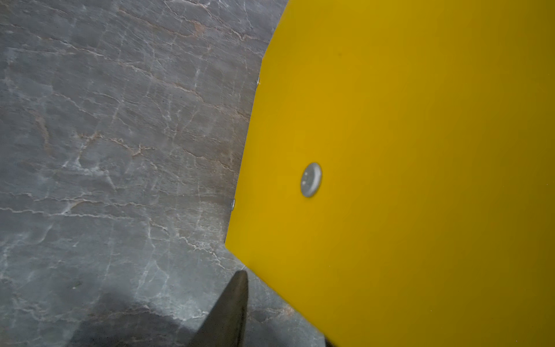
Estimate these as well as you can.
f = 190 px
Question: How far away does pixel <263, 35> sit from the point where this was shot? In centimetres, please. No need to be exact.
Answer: 24 cm

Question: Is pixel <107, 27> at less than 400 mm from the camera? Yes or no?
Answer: yes

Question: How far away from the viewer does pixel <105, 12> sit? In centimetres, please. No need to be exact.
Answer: 18 cm

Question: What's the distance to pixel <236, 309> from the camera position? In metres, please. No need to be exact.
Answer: 0.07 m

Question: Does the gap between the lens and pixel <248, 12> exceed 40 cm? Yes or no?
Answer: no

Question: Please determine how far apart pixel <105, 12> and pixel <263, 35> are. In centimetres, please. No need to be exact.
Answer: 15 cm

